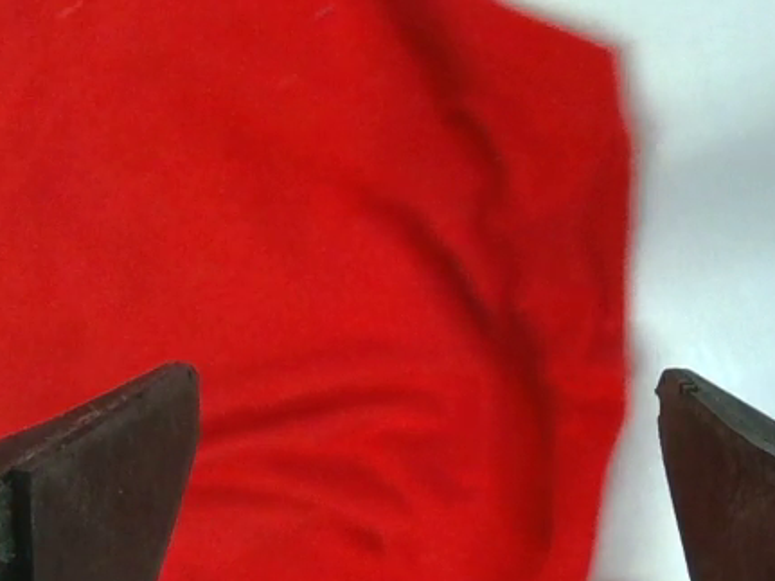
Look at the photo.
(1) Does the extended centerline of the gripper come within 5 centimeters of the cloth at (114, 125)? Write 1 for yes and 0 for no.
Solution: 0
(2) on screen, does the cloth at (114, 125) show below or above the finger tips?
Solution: above
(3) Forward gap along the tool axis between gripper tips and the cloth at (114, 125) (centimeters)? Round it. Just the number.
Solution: 12
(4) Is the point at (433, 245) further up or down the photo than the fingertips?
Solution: up
